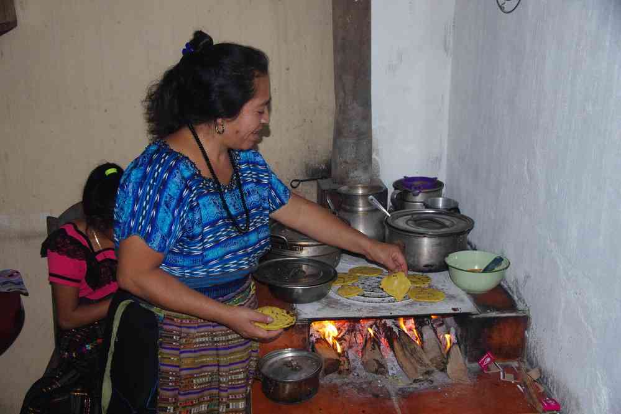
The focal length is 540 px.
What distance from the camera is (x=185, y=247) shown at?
203 centimetres

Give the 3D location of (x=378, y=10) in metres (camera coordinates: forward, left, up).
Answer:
(4.04, -0.51, 1.46)

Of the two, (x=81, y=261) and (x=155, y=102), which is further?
(x=81, y=261)

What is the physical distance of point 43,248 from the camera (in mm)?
2764

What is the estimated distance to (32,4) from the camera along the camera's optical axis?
378cm

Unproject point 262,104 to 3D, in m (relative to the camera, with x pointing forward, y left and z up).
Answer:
(2.09, 0.18, 0.39)

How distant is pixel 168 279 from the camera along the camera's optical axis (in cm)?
193

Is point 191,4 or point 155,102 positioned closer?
point 155,102

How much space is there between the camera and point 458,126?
4035 millimetres

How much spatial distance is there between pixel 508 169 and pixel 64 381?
2.59 m

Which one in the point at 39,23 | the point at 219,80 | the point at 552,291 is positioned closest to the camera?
the point at 219,80

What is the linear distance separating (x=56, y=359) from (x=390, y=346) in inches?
73.0

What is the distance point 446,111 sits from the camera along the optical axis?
14.1ft

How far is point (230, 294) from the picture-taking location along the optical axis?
2250mm

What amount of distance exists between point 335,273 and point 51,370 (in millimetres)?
1526

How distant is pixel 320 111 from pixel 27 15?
221 cm

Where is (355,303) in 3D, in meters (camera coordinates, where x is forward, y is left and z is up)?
(2.98, -0.25, -0.53)

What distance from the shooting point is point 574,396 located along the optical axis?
7.87 feet

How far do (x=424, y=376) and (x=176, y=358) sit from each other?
140cm

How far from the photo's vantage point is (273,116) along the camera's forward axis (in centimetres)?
431

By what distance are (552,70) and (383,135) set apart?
6.11 ft

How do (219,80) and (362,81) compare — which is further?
(362,81)

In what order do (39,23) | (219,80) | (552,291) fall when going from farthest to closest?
(39,23)
(552,291)
(219,80)
